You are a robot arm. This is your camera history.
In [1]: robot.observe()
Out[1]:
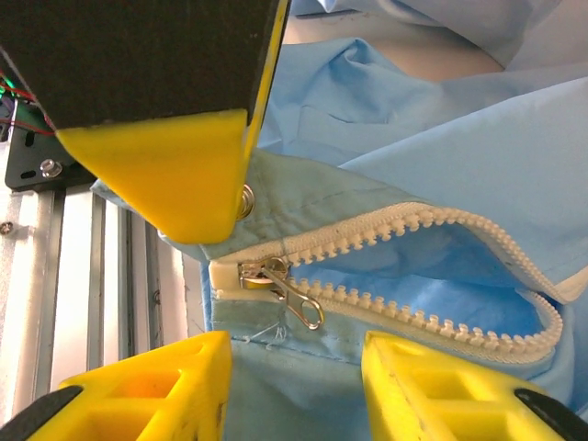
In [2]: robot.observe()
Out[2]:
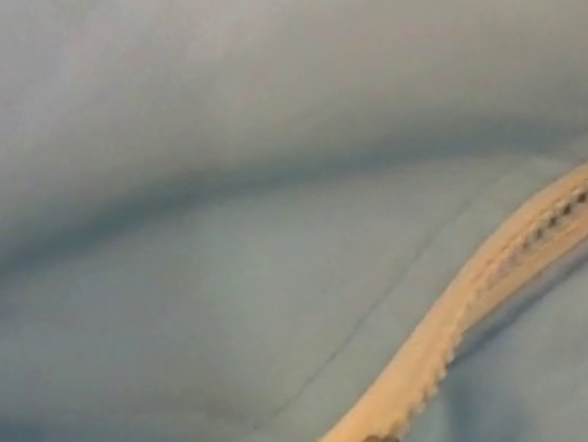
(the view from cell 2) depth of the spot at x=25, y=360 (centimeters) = 12
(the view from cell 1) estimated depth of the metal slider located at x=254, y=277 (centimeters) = 9
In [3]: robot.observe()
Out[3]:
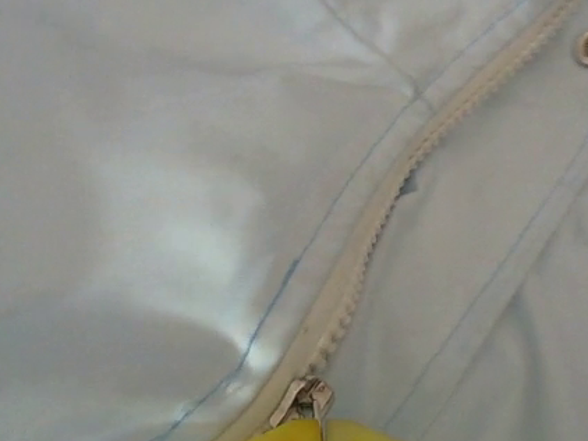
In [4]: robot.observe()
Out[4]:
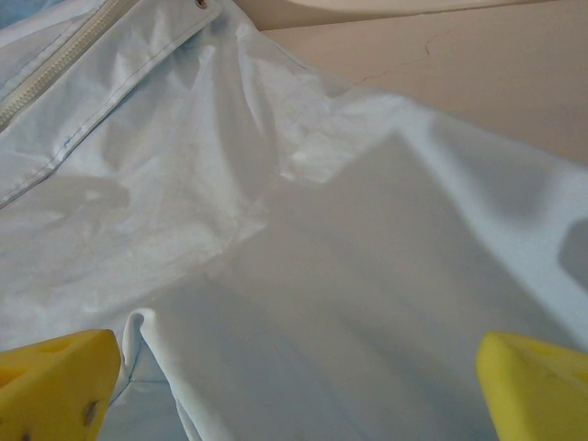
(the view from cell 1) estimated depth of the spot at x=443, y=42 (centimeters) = 32
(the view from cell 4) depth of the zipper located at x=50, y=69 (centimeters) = 27
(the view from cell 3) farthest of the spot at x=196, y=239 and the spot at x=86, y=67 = spot at x=86, y=67
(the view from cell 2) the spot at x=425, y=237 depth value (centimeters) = 13
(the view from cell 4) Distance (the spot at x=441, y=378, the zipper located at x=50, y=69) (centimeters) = 32
